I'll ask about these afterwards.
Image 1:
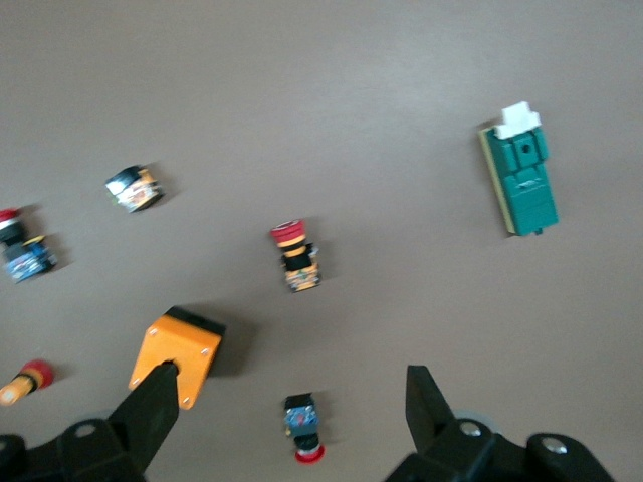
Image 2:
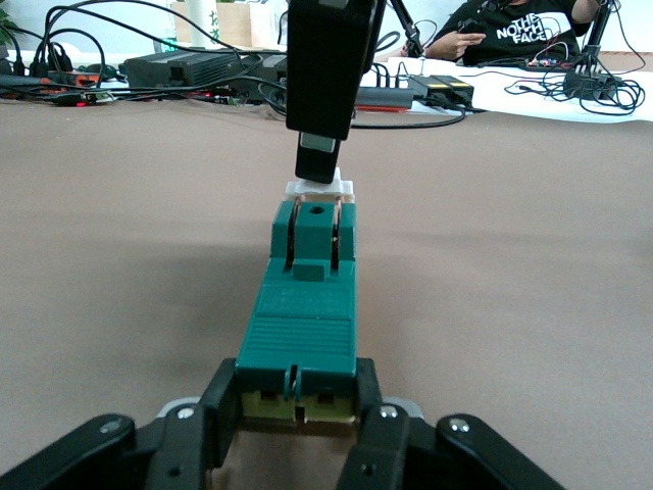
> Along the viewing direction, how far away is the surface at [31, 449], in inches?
5.6 inches
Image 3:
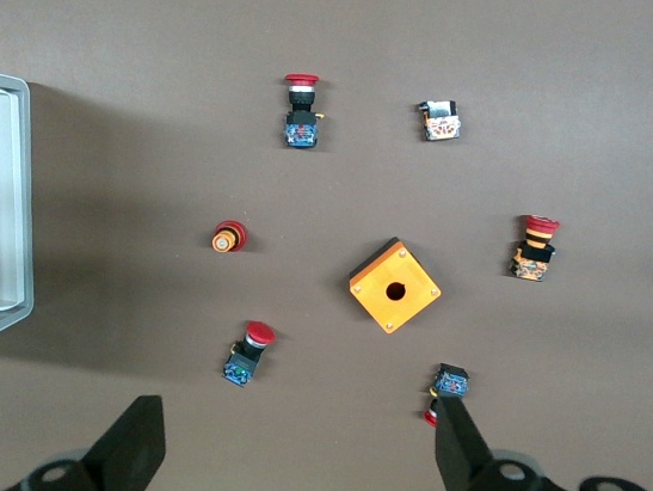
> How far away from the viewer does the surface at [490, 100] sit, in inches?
20.8 inches
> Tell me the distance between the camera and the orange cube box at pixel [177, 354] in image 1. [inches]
16.2 inches
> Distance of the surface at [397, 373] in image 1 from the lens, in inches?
19.0 inches
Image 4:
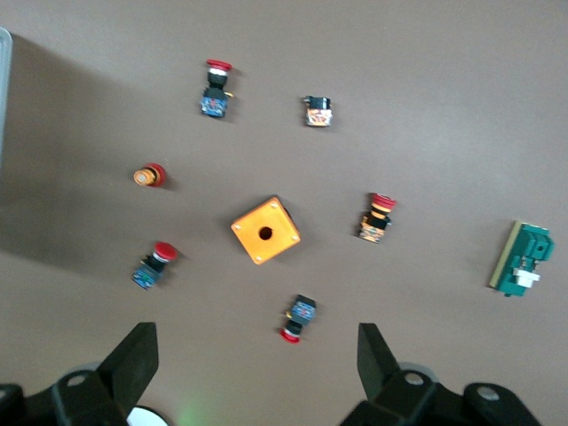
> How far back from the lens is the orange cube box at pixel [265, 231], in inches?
20.5 inches
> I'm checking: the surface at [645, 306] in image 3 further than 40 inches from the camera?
no
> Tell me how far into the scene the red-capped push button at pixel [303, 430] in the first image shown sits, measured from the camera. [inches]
18.4 inches
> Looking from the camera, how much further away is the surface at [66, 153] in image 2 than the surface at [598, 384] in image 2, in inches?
9.6 inches
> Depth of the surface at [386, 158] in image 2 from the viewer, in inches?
16.6 inches
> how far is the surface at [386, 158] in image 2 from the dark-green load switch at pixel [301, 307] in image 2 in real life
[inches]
11.6 inches
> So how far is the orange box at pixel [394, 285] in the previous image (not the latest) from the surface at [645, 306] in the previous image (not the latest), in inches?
13.3 inches
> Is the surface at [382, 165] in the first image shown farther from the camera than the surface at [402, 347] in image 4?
no
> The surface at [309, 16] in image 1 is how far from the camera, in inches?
15.8 inches
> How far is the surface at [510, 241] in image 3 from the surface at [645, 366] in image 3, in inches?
10.2 inches
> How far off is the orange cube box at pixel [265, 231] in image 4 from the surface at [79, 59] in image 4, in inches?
15.2 inches
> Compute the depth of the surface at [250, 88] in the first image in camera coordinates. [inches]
16.4 inches
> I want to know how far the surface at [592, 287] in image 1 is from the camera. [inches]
18.0 inches
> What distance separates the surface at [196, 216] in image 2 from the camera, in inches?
11.8 inches
